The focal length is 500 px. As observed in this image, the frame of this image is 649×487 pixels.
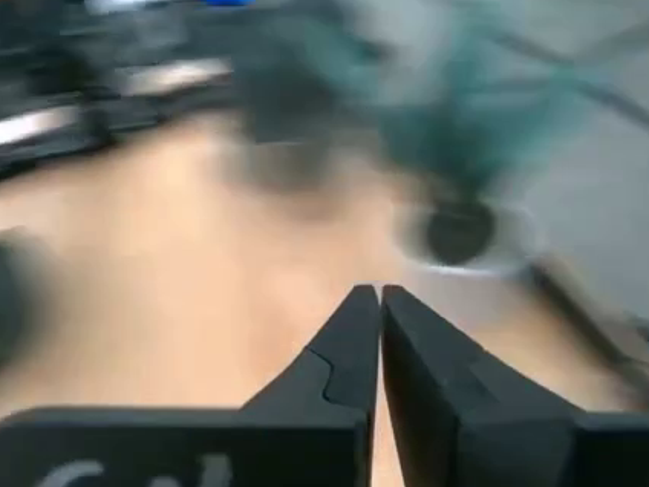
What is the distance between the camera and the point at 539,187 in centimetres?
169.1

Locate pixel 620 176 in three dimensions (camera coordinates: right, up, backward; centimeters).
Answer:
(99.8, 22.4, -165.7)

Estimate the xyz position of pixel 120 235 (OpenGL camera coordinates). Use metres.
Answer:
(-0.251, 0.010, -0.617)

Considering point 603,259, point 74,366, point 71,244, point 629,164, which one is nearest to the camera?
point 74,366

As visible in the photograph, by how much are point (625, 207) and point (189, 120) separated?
4.589 feet

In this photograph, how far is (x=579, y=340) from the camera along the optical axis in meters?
0.375

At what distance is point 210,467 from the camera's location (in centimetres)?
3.6

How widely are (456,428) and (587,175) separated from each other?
186.9cm

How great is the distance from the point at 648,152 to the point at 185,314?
1797 mm

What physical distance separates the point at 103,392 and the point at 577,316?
1.328ft

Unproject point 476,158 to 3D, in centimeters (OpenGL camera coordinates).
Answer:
(10.1, 5.7, -33.1)

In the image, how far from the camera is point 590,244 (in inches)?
58.51

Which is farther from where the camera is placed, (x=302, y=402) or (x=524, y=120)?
(x=524, y=120)

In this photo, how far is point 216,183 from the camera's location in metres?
0.660

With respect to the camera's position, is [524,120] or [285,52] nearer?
[524,120]

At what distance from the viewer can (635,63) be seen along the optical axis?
82.40 inches

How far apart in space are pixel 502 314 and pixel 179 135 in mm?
568

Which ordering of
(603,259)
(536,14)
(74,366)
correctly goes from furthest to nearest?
(536,14) > (603,259) > (74,366)

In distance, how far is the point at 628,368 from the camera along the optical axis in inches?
13.30

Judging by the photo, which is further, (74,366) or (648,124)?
(648,124)

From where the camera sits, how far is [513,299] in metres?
0.394

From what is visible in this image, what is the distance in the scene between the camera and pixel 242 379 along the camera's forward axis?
42.9 cm
